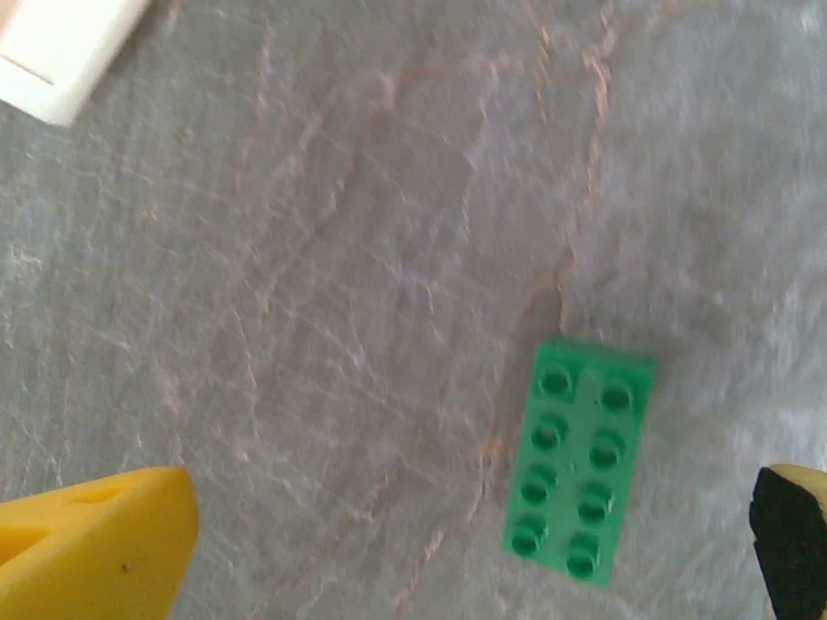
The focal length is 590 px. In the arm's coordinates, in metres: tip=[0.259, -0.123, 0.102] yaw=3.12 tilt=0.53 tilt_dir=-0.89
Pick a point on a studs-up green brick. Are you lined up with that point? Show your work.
Studs-up green brick: at (589, 390)
Going straight down, the gripper lands at: (556, 394)
Error right in the picture: about 0.009 m
Error up in the picture: about 0.001 m
Picture right, in the arm's axes = (cos(yaw), sin(yaw)) = (cos(3.12), sin(3.12)) = (-1.000, 0.022)
Picture up, in the arm's axes = (-sin(yaw), cos(yaw)) = (-0.022, -1.000)
Move = error right * picture right + error up * picture up = 0.009 * (-1.000, 0.022) + 0.001 * (-0.022, -1.000) = (-0.009, -0.001) m
New position = tip + move = (0.259, -0.123) + (-0.009, -0.001) = (0.250, -0.124) m
Distance to move = sqrt((-0.009)^2 + (-0.001)^2) = 0.009 m
Lined up (within 0.02 m)? 0.009 < 0.02, so yes
